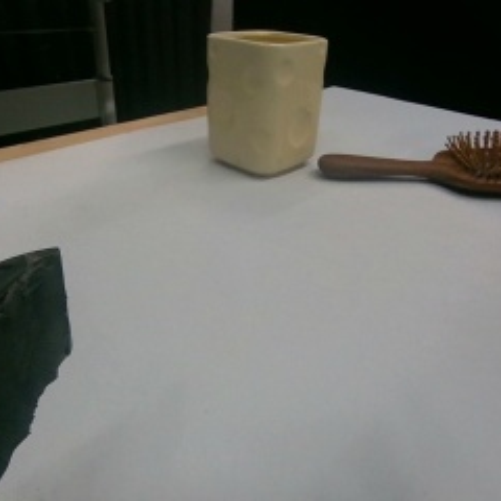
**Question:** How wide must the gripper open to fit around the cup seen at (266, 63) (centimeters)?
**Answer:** Around 10 cm, I'd say.

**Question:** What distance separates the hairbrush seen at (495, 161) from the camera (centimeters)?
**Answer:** Roughly 38 cm from the viewpoint.

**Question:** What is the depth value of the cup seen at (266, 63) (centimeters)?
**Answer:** Depth: 35 cm.

